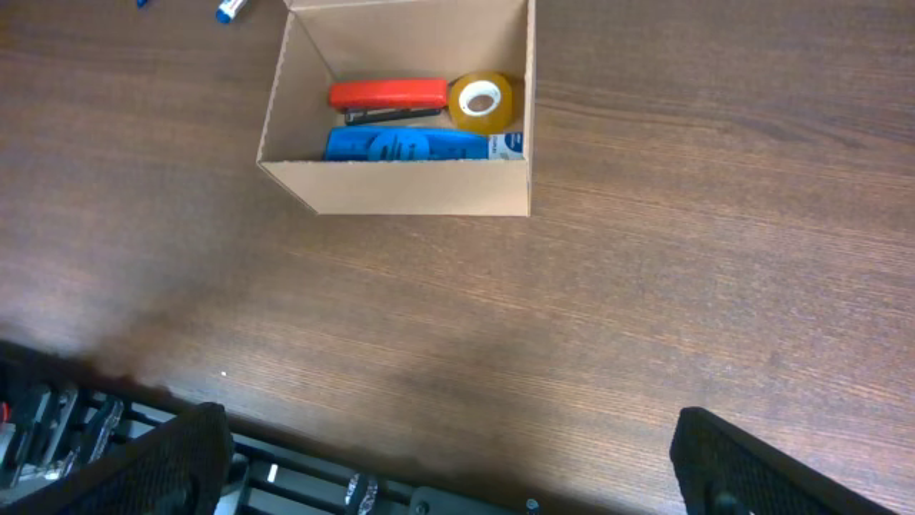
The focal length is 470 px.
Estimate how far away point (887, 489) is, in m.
0.301
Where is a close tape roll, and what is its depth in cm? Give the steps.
Position in the image: (481, 100)
Endpoints: (449, 103), (512, 103)
Span in the image = 512 - 449 = 63 px
Physical span ≈ 5.5 cm
Distance from the camera = focal length × physical span / span in the image = 470 × 5.5 / 63 = 41.0 cm
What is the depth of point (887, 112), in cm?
36.5
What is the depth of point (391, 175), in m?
0.324
